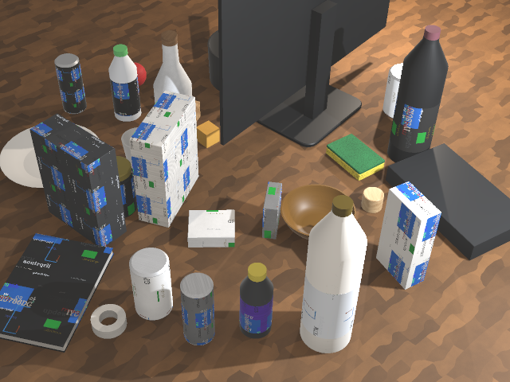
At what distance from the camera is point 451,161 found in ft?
5.198

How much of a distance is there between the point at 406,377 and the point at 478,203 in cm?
41.9

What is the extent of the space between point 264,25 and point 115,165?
1.269 ft

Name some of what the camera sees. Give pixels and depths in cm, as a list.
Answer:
- cylinder (372, 200): 150.3 cm

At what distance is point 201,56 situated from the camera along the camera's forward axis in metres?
1.926

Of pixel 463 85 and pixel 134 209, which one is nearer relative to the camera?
pixel 134 209

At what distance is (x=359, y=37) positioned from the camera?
1787mm

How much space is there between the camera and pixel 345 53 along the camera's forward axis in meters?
1.767

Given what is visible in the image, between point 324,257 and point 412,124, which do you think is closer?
point 324,257

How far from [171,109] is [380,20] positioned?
664 millimetres

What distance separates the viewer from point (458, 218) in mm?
1462

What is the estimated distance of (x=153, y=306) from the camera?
129.3cm

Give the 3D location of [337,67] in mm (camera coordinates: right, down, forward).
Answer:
(206, -309, 1901)

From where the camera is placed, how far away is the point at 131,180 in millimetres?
1454

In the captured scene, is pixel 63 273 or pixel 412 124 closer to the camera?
pixel 63 273

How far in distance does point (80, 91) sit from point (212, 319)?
2.313ft

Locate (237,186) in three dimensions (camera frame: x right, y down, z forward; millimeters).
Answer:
(-37, -9, 1576)

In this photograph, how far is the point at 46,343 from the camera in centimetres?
126.5
